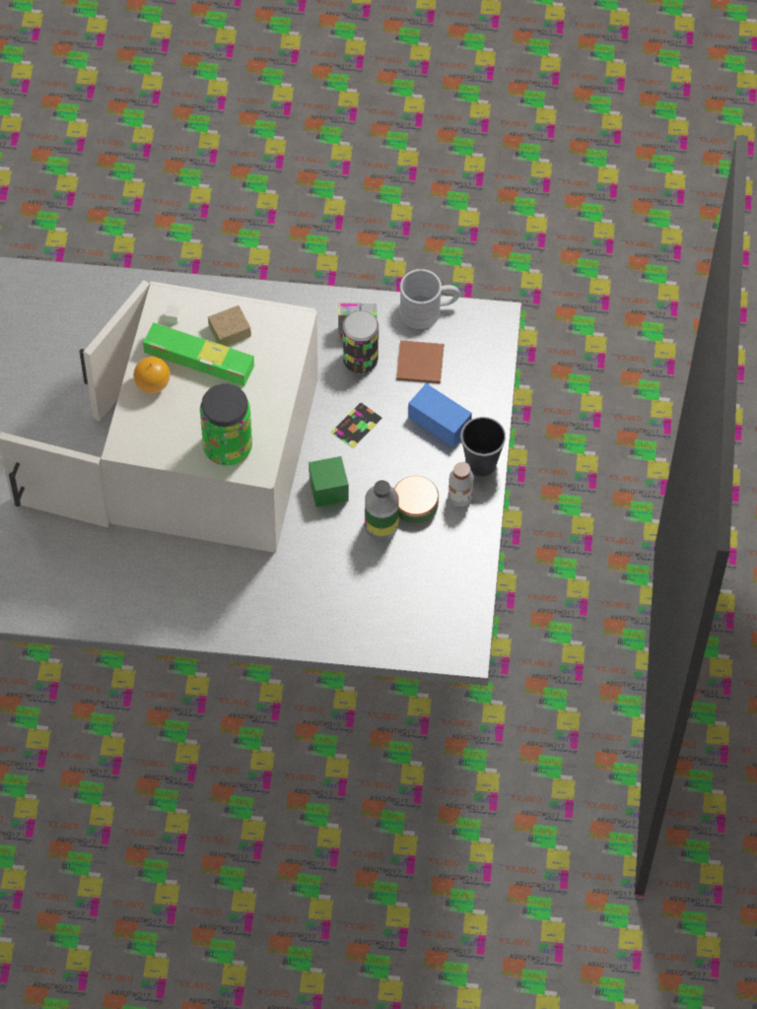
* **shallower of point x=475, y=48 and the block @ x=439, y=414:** block @ x=439, y=414
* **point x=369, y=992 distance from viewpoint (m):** 5.62
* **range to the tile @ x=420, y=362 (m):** 5.26
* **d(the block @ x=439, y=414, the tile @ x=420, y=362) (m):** 0.15
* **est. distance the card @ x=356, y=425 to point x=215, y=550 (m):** 0.36
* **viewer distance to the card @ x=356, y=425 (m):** 5.20
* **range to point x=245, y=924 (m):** 5.68
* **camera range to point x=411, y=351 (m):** 5.27
